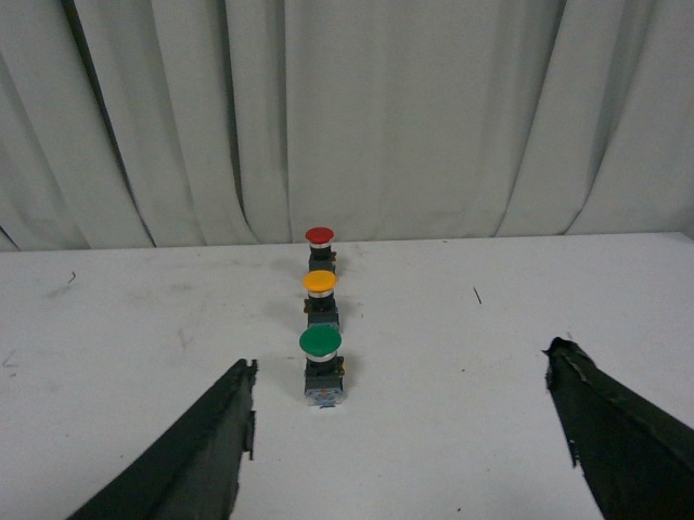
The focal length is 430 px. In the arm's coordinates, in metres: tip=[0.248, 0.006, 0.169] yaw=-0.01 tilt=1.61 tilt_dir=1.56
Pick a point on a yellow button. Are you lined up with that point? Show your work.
Yellow button: at (320, 295)
Where the gripper would land if it went straight down: below the image
Offset right in the image ≈ -0.046 m
Offset up in the image ≈ 0.328 m
Image right, in the arm's axes = (cos(yaw), sin(yaw)) = (cos(-0.01), sin(-0.01)) = (1.000, -0.010)
Image up, in the arm's axes = (-sin(yaw), cos(yaw)) = (0.010, 1.000)
Move = offset right × image right + offset up × image up = -0.046 × (1.000, -0.010) + 0.328 × (0.010, 1.000) = (-0.043, 0.328) m
Goal = tip + move = (0.248, 0.006) + (-0.043, 0.328) = (0.205, 0.334) m
Length of the move = √((-0.043)² + 0.328²) = 0.331 m
Lined up (within 0.02 m)? 0.331 ≥ 0.02, so no
